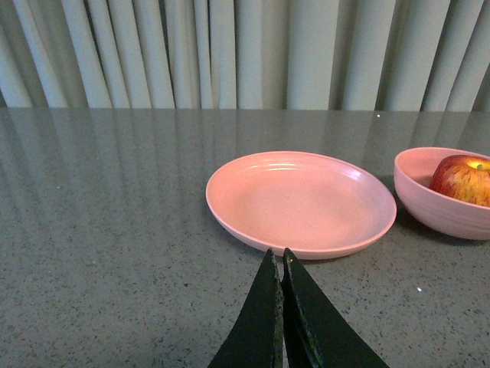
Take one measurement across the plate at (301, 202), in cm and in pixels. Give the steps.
Physical size ≈ 18.1 cm
Opposite edges: (206, 188), (393, 221)
Size in the image = √((393 - 206)² + (221 - 188)²) = 190 px
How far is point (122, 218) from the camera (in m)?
0.32
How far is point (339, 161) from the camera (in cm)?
38.2
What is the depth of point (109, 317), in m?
0.22
